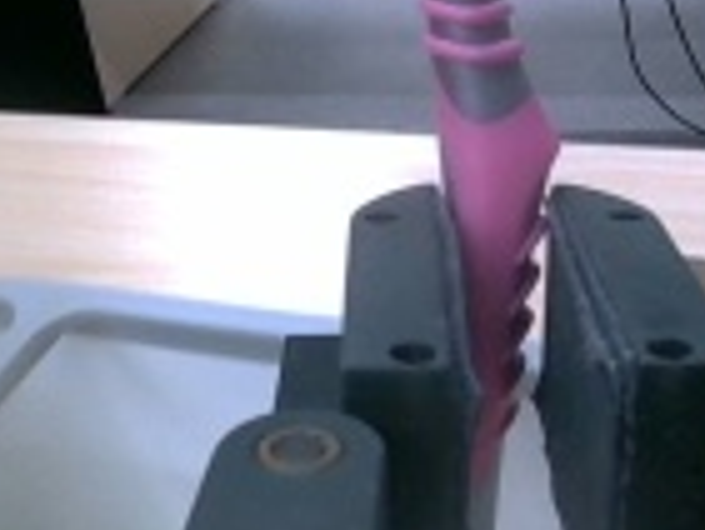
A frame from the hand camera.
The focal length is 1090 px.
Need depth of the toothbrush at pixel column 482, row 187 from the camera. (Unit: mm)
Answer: 102 millimeters
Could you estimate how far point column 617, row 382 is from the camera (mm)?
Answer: 75 millimeters
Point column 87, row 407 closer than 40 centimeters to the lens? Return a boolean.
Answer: true
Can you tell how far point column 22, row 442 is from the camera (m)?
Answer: 0.192 meters
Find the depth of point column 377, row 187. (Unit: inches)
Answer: 16.1 inches
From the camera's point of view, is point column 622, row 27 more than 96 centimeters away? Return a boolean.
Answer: true
